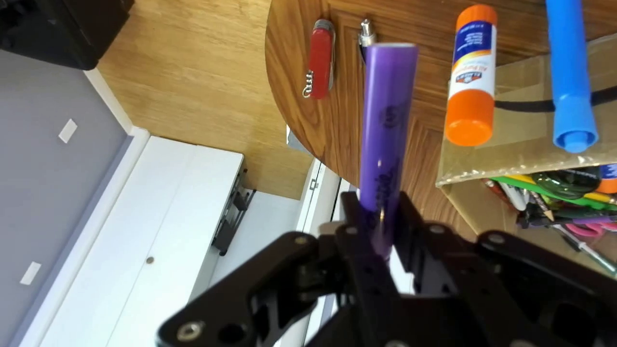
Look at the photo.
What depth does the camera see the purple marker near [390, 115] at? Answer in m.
about 0.124 m

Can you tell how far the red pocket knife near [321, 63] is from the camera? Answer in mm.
about 319 mm

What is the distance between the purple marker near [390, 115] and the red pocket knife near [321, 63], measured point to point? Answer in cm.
about 21.2 cm

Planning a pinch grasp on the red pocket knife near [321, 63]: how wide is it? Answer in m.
about 0.022 m

